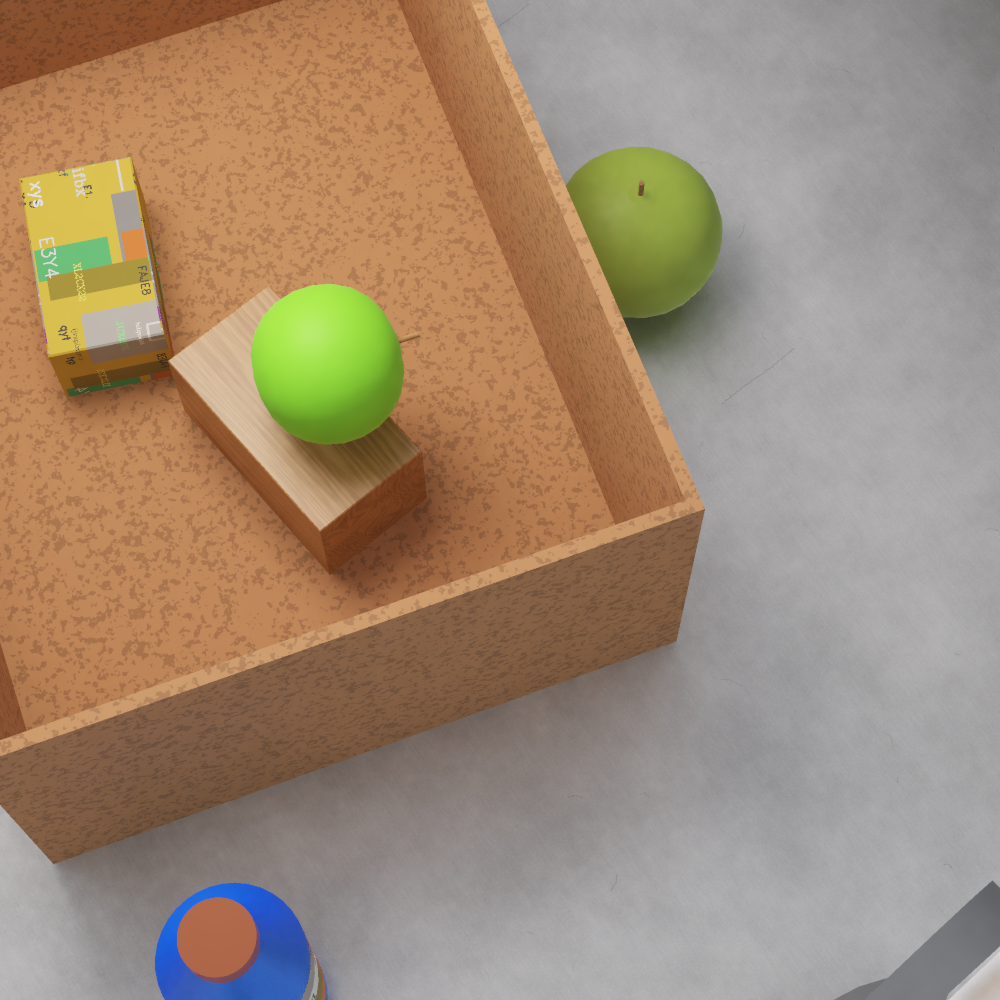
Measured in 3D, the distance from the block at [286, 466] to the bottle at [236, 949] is 248 millimeters.
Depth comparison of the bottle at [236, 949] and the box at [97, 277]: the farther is the box.
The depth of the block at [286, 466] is 1006 millimeters.
